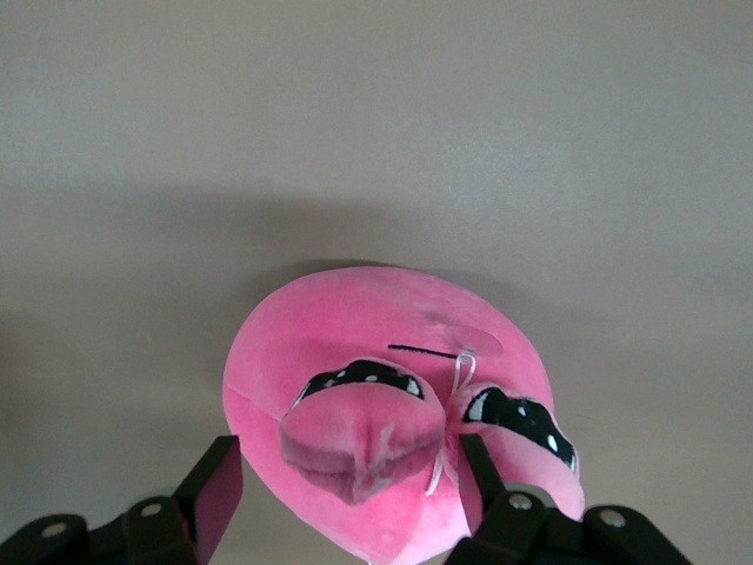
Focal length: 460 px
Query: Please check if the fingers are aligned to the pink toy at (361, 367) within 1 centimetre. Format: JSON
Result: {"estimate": false}
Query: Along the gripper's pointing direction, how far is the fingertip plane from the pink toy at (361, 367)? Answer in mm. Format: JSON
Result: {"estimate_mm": 8}
